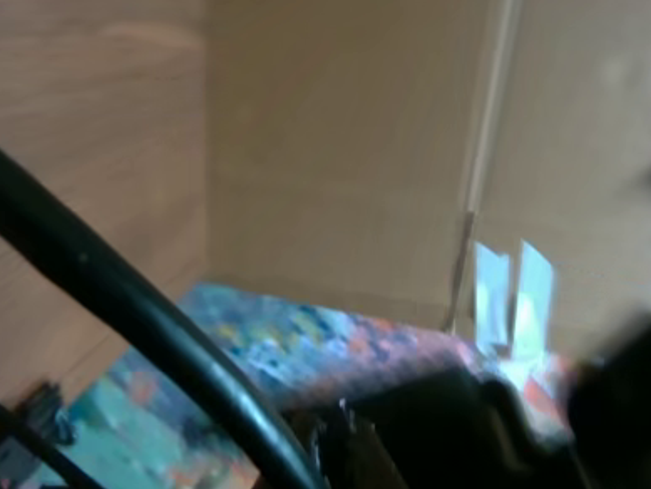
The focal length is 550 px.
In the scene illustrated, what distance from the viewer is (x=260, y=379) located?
1.089 metres

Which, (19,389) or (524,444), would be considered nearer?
(524,444)

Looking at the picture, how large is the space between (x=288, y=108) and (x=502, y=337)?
1.654ft

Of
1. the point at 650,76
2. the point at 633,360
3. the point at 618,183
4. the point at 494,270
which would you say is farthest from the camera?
the point at 494,270

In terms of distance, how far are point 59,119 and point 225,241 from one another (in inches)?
16.81

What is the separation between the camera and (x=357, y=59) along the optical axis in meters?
0.777

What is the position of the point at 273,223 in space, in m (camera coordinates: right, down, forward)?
(-0.086, -0.035, 0.918)

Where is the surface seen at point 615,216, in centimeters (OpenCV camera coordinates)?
(41.4, -4.0, 76.5)

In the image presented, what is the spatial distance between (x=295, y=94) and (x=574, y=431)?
0.743 meters

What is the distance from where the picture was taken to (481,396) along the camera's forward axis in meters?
0.168

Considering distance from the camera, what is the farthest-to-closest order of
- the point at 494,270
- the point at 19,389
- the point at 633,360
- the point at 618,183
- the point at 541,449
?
1. the point at 494,270
2. the point at 618,183
3. the point at 19,389
4. the point at 541,449
5. the point at 633,360

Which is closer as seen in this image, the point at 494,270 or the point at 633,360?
the point at 633,360

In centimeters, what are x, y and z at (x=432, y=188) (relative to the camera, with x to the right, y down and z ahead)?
(16.2, -8.5, 82.0)

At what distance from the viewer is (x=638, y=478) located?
0.122 meters

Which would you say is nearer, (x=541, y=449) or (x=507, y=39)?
(x=541, y=449)

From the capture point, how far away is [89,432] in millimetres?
1316

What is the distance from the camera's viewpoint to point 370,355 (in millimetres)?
984

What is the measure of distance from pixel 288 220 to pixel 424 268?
236 millimetres

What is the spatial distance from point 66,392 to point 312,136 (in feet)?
1.594

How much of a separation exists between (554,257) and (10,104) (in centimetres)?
72.0

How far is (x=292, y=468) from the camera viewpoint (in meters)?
0.064

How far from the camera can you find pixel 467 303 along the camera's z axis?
880mm

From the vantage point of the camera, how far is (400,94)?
2.558 feet
